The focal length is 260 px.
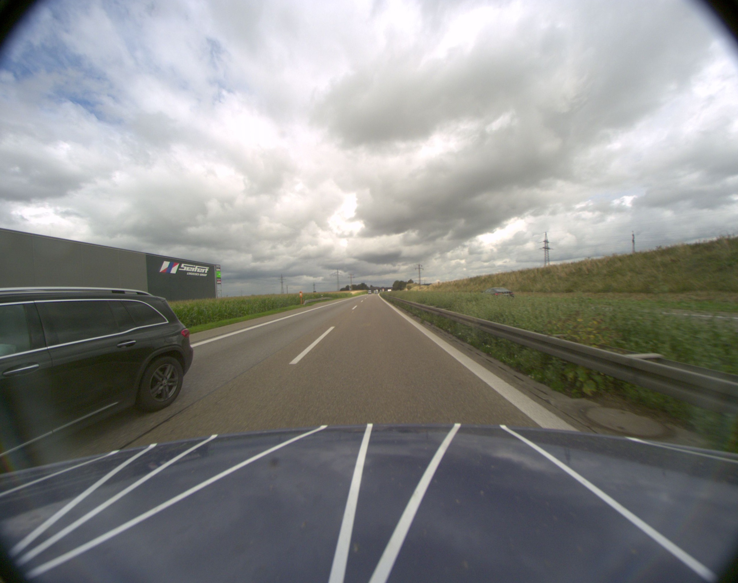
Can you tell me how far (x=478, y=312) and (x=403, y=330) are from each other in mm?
3680

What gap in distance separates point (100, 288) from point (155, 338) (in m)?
74.1

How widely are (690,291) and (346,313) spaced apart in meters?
24.9

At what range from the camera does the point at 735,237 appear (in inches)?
791

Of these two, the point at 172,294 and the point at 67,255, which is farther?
the point at 172,294

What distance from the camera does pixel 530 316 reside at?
224 inches

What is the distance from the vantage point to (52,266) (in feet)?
152

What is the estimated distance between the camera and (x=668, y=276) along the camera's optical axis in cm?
2127

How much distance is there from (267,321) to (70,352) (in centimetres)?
1370

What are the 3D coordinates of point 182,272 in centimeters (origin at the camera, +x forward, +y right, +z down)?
(7839, -5701, -681)

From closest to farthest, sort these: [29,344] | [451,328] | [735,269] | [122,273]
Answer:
[29,344]
[451,328]
[735,269]
[122,273]

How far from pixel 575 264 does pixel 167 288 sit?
92857 millimetres

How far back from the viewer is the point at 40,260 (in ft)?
147

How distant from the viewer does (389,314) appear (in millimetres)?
17784

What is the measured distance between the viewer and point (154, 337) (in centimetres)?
362

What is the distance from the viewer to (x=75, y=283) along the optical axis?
5000 cm

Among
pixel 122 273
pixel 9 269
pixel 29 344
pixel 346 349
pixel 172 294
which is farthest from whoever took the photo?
pixel 172 294

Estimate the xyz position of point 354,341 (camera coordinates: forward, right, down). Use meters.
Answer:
(8.74, -0.53, 1.59)

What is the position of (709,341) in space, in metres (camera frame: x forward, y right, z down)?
(3.67, 4.80, 0.66)

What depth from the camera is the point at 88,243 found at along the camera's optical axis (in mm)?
52640

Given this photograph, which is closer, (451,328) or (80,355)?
(80,355)

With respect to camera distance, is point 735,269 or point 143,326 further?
point 735,269

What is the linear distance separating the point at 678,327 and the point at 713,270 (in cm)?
2586
